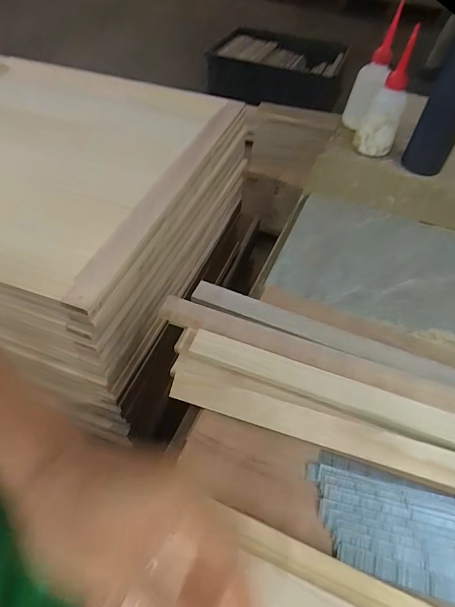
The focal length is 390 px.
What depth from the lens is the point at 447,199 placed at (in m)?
0.597

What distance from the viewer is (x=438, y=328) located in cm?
42.6

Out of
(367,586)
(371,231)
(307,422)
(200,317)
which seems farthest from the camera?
(371,231)

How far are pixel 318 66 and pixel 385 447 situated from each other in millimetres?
2570

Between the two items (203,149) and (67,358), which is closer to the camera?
(67,358)

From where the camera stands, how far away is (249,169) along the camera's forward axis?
4.464 feet

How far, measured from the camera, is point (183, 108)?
61.0 centimetres

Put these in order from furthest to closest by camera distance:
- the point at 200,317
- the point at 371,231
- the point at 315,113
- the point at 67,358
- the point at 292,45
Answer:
the point at 292,45 → the point at 315,113 → the point at 371,231 → the point at 67,358 → the point at 200,317

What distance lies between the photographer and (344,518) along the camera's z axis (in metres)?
0.288

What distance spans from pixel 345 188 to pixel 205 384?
0.408 m

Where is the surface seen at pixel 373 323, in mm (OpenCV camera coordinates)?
(154, 21, 415)

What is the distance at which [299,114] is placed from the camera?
1224 millimetres

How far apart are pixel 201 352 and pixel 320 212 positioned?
0.990 ft

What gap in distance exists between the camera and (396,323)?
0.424m

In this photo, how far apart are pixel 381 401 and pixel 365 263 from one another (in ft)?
0.648

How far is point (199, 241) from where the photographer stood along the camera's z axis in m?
0.599

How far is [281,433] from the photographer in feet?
1.061

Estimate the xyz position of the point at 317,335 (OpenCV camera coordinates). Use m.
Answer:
(0.087, 0.031, 0.382)

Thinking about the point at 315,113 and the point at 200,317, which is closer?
the point at 200,317

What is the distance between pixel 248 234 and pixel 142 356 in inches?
19.31

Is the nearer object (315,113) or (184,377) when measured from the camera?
(184,377)

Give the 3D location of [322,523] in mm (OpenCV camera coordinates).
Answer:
(69, 160, 286)

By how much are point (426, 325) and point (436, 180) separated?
31.3 centimetres
